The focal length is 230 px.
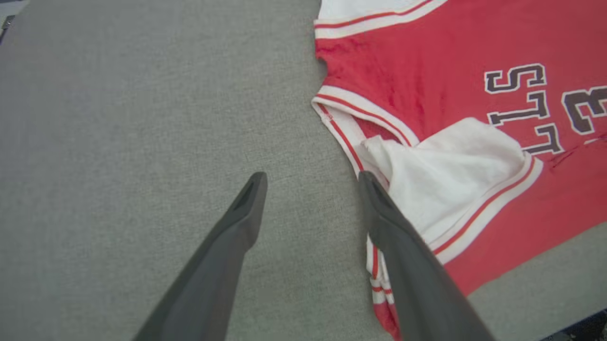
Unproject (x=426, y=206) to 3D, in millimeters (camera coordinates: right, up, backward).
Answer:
(89, -32, -165)

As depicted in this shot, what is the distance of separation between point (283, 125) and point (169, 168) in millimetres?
99

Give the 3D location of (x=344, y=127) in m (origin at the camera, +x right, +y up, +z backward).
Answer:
(0.035, 0.029, -0.192)

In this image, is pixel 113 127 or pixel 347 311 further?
pixel 113 127

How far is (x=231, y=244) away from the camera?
7.0 cm

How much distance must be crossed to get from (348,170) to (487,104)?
0.14 m

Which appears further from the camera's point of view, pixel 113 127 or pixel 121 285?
pixel 113 127

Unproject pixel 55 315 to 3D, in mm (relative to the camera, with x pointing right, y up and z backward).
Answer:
(-186, -116, -160)

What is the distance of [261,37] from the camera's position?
21.4 cm

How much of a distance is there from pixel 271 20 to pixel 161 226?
0.677ft

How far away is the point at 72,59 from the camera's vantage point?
0.21 metres

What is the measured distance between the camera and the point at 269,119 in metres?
0.19

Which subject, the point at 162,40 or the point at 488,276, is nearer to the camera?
the point at 488,276

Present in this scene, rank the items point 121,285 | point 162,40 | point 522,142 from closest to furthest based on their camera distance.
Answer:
point 121,285, point 522,142, point 162,40

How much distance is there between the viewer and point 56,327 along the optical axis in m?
0.16

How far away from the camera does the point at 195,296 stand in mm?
56

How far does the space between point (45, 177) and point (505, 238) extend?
383mm

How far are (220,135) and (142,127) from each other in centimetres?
6.8

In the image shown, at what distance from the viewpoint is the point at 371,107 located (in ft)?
0.62

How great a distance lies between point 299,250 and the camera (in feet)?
0.57

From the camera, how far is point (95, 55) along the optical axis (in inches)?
8.41

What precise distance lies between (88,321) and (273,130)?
200 millimetres

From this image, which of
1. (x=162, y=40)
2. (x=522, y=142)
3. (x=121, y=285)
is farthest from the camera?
(x=162, y=40)
